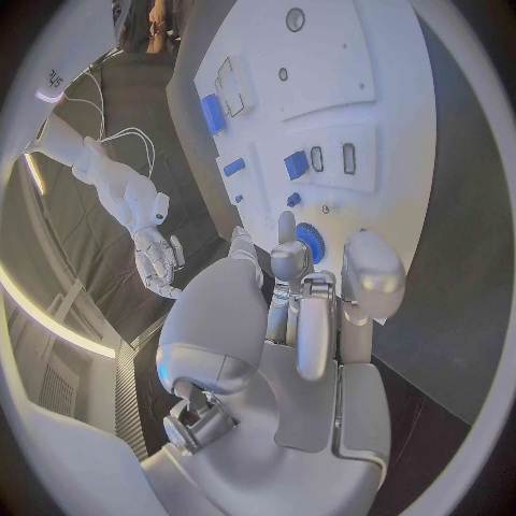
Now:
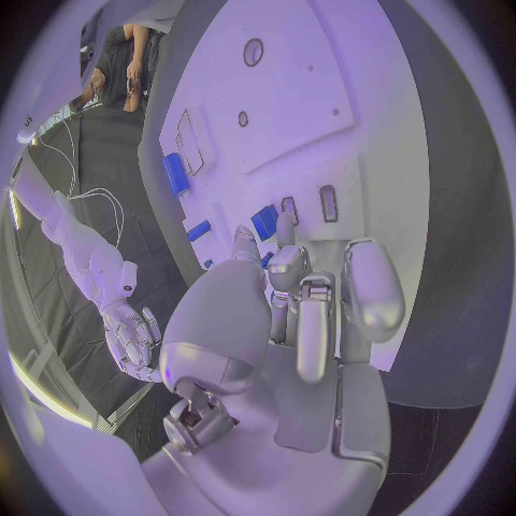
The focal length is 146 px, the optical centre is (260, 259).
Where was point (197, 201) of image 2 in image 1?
[232, 140]
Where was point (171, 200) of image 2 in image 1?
[204, 139]
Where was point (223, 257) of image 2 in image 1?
[253, 192]
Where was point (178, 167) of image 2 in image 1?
[216, 108]
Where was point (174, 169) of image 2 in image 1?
[212, 109]
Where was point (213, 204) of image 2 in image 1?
[249, 144]
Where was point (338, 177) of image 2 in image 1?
[358, 139]
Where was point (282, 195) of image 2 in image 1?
[312, 144]
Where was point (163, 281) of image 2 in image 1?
[189, 216]
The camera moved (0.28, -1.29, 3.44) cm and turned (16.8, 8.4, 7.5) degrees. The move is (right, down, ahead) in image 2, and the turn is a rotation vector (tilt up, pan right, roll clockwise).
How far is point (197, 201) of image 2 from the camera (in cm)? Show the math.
Same point in image 1: (232, 140)
Lens distortion: too large to triangulate
Estimated depth ~ 24.3 cm
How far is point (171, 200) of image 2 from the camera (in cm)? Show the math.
Same point in image 1: (204, 139)
Lens distortion: too large to triangulate
Estimated depth ~ 34.5 cm
